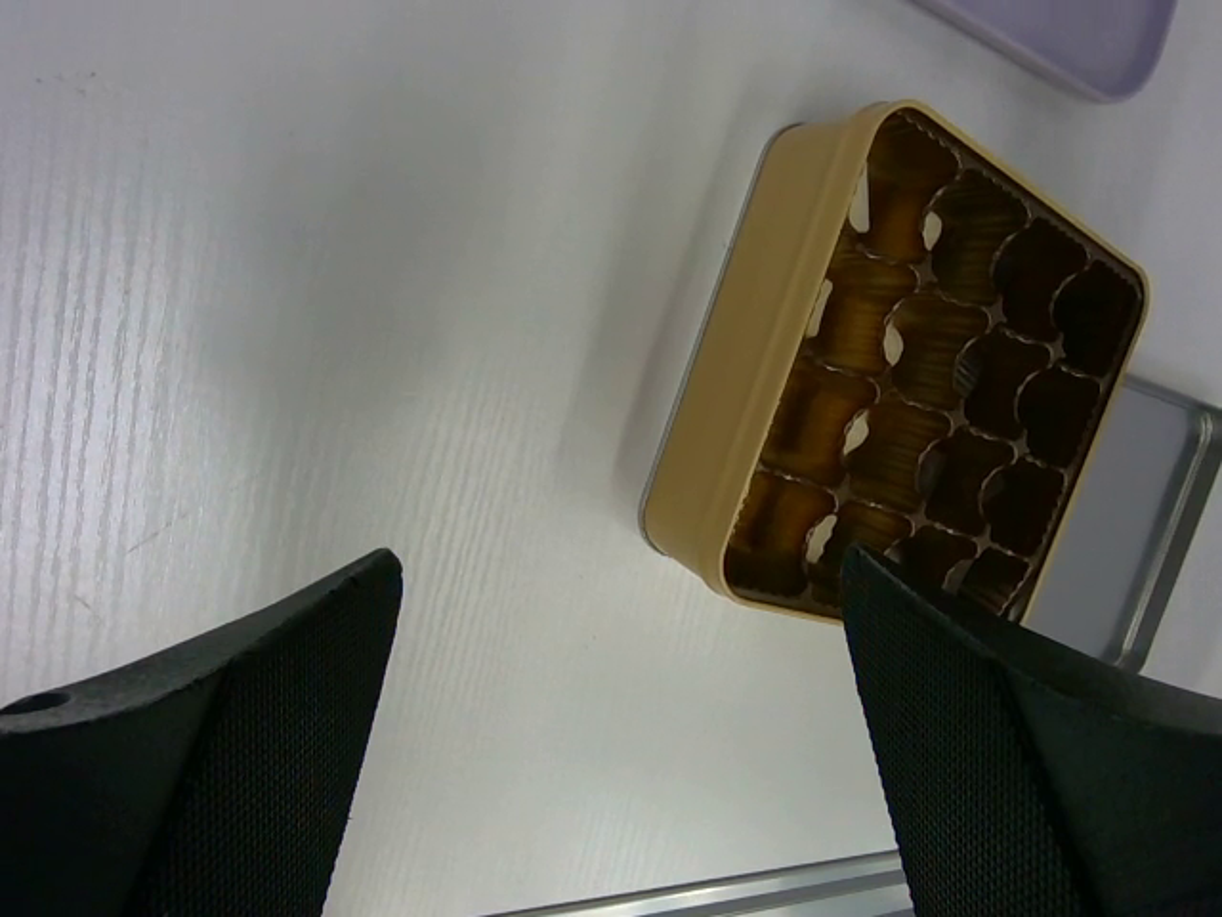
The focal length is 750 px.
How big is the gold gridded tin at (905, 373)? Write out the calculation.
Real size ≈ 18.0 cm
Opposite edges: (821, 618), (982, 152)
Apparent size = √((982 - 821)² + (618 - 152)²) = 493 px
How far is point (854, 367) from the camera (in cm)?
29.1
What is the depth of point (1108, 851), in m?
0.07
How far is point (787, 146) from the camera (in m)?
0.28
